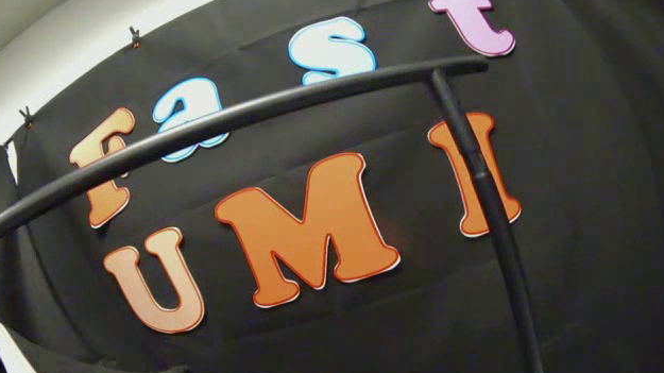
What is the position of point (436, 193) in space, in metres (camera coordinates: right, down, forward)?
(0.253, 0.016, 0.802)

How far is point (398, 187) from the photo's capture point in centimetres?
81.0

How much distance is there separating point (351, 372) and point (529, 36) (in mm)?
1226

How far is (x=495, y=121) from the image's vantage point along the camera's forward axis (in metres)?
0.81

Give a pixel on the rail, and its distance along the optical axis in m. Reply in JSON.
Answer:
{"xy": [223, 124], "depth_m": 0.218}

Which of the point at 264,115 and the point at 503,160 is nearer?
the point at 264,115

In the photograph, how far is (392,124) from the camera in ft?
2.71

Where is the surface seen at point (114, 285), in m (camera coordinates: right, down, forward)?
(-0.699, 0.329, 0.881)

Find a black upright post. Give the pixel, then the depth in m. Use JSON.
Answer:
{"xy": [498, 248], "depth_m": 0.253}

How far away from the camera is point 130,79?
36.55 inches

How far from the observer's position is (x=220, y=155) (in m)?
0.86

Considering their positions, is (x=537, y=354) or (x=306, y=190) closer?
(x=537, y=354)

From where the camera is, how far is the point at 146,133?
0.90m

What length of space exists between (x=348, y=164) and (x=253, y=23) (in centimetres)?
56.7

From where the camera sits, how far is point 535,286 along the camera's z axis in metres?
0.76

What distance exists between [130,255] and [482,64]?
1010mm

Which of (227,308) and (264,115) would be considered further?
(227,308)

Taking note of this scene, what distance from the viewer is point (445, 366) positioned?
2.477 feet

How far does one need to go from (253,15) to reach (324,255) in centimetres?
81.9
